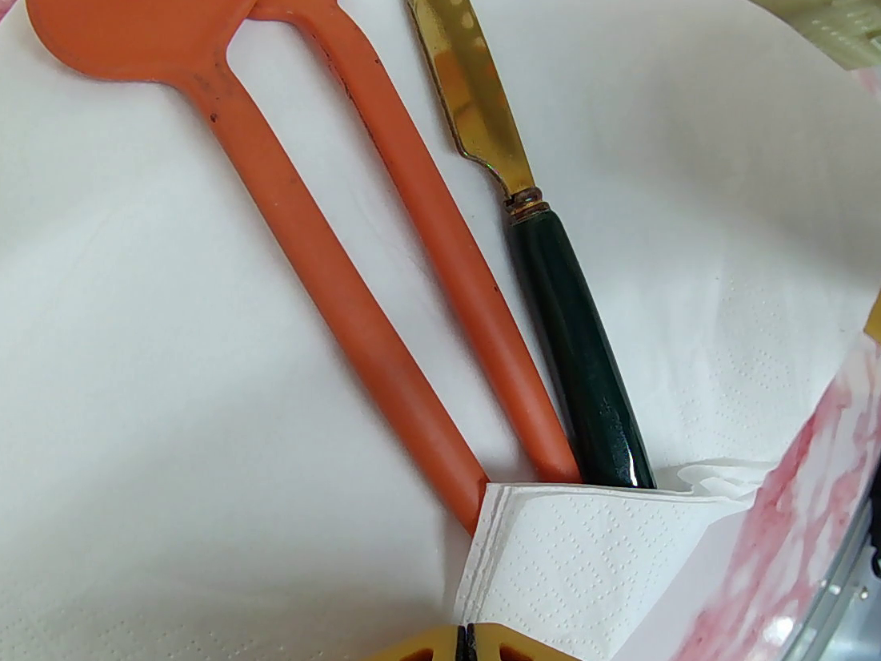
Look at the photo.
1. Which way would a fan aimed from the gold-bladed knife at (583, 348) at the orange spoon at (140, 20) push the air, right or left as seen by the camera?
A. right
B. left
B
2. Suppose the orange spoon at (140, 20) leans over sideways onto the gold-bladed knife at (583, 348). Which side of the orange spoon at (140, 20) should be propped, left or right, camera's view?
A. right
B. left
A
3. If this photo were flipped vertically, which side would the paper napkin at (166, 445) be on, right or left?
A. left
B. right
A
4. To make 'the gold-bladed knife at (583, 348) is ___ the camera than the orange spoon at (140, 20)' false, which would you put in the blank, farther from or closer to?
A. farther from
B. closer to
B
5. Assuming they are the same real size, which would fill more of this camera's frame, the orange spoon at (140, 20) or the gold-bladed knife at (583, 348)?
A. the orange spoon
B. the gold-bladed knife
A
